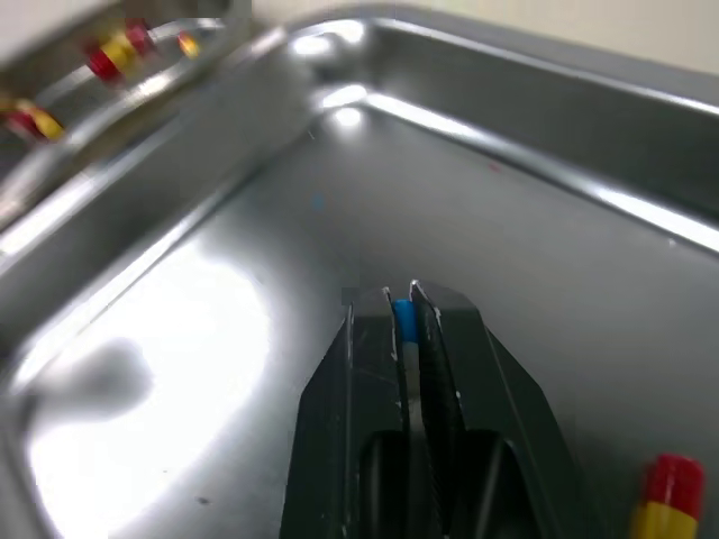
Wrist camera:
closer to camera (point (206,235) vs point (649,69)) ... Point (649,69).
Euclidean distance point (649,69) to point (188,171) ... 5.6 inches.
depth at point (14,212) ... 5.8 inches.
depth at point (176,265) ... 5.8 inches.
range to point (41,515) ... 4.3 inches.
